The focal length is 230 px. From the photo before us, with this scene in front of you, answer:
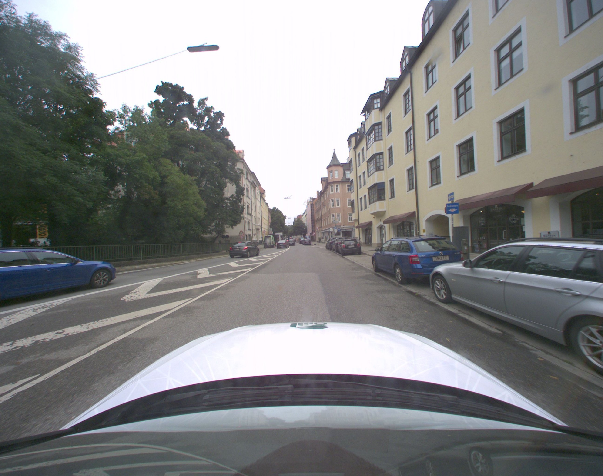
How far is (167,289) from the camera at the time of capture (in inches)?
289

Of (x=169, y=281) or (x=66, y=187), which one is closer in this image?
(x=169, y=281)

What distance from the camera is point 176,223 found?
2447cm

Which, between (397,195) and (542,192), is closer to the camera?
(542,192)

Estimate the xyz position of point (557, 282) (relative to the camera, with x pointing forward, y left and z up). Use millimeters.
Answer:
(2765, -3086, -553)

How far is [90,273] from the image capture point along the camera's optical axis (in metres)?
7.44

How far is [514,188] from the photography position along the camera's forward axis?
9747mm

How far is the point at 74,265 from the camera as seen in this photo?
23.0ft

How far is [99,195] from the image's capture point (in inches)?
501

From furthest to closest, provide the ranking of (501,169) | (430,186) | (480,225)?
(430,186)
(480,225)
(501,169)

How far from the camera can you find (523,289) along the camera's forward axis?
10.4 ft

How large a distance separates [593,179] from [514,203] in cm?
340

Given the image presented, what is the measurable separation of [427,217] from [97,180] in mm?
20626

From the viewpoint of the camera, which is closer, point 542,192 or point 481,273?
point 481,273

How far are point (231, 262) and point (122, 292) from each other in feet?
31.3

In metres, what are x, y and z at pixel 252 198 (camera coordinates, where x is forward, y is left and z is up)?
(58.95, 13.96, 9.89)

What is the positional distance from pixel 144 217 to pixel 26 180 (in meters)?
11.8

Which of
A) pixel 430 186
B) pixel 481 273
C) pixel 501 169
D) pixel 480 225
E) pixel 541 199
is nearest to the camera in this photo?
pixel 481 273

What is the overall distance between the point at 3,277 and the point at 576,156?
17.2 m

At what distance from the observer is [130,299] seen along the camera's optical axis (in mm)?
6098

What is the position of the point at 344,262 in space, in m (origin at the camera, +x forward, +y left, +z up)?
(14.14, -2.44, -1.63)

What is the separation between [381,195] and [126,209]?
25.5 meters

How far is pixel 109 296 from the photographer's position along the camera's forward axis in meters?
6.48
